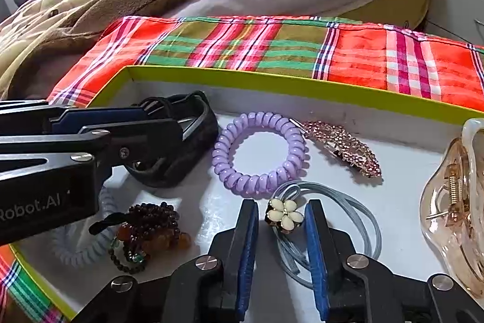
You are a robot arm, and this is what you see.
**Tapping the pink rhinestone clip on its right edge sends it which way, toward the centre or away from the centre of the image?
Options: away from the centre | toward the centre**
toward the centre

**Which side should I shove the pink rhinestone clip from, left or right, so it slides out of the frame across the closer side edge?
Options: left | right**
left

